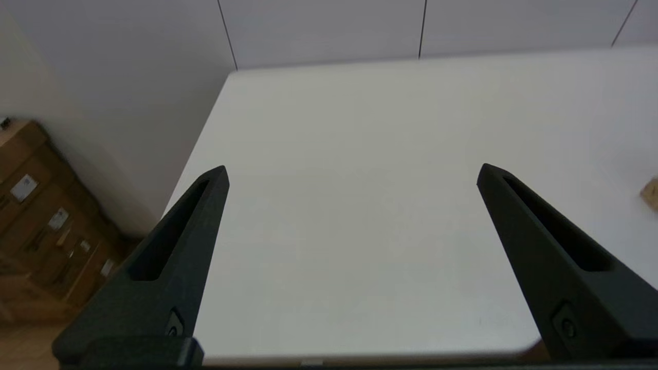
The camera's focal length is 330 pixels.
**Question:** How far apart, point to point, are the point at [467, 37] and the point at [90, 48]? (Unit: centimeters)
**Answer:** 78.3 cm

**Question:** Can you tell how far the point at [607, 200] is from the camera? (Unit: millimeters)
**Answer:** 415 mm

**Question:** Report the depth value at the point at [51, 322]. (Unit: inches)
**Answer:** 43.6 in

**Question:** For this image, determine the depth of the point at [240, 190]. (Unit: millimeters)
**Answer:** 457 mm

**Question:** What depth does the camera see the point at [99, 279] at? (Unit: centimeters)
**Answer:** 116.2 cm

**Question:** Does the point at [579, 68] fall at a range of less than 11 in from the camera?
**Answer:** No

